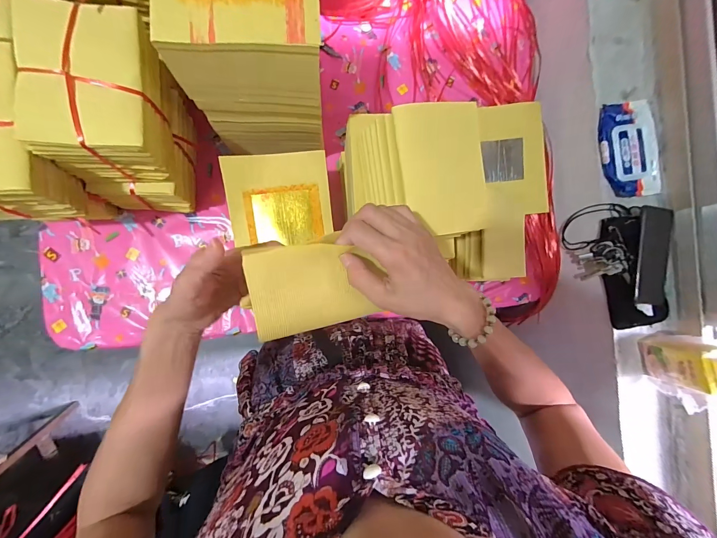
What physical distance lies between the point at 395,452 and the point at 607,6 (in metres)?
0.85

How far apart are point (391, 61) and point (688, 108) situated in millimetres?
532

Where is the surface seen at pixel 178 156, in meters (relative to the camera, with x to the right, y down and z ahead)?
(-0.278, -0.172, 0.494)

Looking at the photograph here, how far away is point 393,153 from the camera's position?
1.307 feet

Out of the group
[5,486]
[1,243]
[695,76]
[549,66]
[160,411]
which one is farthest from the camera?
[1,243]

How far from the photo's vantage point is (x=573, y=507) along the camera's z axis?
0.22 metres

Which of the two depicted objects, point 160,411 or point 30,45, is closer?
point 160,411

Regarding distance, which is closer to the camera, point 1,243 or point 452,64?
point 452,64

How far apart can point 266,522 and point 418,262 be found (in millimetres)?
212

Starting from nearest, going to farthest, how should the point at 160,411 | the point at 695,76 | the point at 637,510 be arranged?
the point at 637,510
the point at 160,411
the point at 695,76

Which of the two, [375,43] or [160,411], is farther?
[375,43]

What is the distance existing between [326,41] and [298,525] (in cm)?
76.8

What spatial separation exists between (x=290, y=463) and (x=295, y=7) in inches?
16.35

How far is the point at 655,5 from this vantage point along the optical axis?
1.921 ft

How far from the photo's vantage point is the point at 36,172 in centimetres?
36.8

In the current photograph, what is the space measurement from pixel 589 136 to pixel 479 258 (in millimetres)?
320

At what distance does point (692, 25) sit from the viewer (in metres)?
0.54

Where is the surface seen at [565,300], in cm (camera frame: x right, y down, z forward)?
(41.5, 6.4, 64.3)

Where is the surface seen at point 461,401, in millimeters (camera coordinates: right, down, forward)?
(111, 142, 344)

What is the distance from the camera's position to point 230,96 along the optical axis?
415 mm

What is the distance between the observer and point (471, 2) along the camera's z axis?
0.69 metres

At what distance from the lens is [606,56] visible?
0.61 m

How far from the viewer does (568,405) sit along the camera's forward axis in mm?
351
